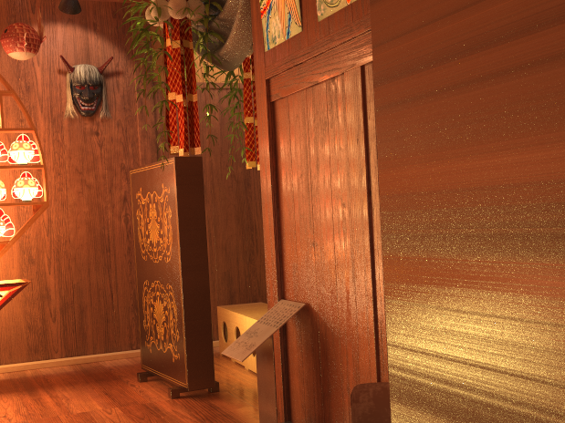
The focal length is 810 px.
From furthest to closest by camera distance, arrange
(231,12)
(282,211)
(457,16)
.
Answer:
(231,12)
(282,211)
(457,16)

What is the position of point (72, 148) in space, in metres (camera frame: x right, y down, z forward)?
(-1.43, -0.43, 5.54)

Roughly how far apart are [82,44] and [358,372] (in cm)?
361

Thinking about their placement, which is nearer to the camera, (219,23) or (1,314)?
(219,23)

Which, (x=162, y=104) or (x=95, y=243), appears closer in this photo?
(x=162, y=104)

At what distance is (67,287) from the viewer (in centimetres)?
549

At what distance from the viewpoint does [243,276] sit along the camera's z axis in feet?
19.7

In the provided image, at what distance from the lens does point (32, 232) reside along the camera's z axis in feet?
17.8

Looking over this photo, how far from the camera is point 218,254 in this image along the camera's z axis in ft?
19.4

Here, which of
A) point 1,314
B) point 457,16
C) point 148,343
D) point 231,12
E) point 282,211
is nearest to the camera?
point 457,16

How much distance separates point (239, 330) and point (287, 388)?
154 centimetres

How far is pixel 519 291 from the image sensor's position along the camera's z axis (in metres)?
0.30

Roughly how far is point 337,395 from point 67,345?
2974 millimetres

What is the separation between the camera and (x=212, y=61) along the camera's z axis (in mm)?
4283

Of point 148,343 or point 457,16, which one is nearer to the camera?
point 457,16

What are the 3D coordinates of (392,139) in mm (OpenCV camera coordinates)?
(52, -34, 379)

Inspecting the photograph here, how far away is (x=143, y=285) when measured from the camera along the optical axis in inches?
184

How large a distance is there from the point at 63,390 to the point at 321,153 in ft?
7.80

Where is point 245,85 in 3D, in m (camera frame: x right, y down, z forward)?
(-0.23, -0.80, 5.14)

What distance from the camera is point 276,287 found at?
11.4 ft

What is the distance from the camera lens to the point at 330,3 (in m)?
2.87

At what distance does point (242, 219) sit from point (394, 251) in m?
5.63

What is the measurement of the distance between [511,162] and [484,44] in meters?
0.05
